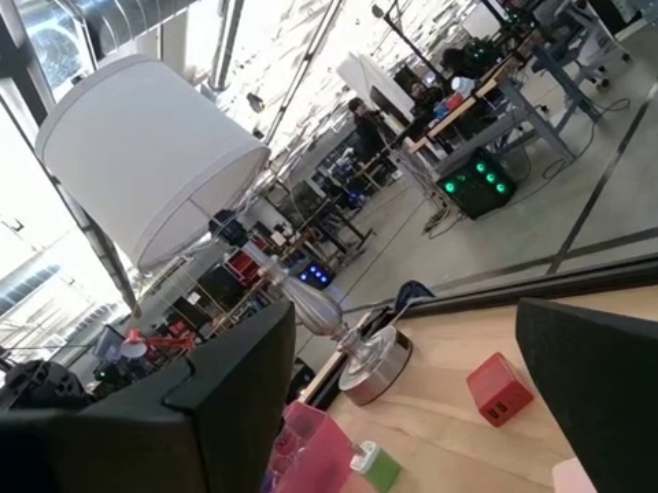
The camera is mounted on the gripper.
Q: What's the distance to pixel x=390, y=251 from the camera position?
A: From where the picture was taken, pixel x=390, y=251 is about 502.1 centimeters away.
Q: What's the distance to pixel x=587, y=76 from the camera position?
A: From where the picture was taken, pixel x=587, y=76 is about 331.7 centimeters away.
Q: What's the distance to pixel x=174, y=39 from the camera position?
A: From where the picture was taken, pixel x=174, y=39 is about 357.2 centimeters away.
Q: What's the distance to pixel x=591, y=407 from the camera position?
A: From where the picture was taken, pixel x=591, y=407 is about 7.5 centimeters away.
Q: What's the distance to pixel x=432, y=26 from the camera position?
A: From where the picture was taken, pixel x=432, y=26 is about 385.6 centimeters away.
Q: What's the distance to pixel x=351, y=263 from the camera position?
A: From where the picture was taken, pixel x=351, y=263 is about 531.9 centimeters away.
